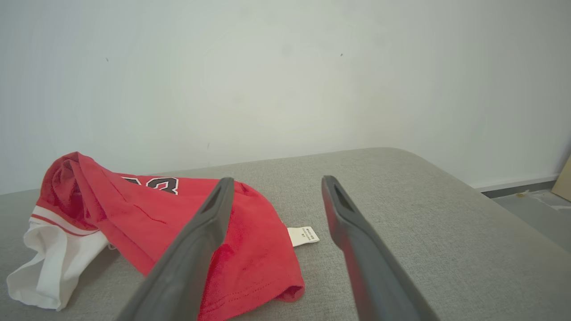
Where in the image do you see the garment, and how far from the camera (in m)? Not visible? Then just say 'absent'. x=146, y=223, 0.216 meters
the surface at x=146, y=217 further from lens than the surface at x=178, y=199 no
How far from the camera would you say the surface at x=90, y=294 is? 0.209 meters
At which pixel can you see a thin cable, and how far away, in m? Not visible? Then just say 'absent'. absent
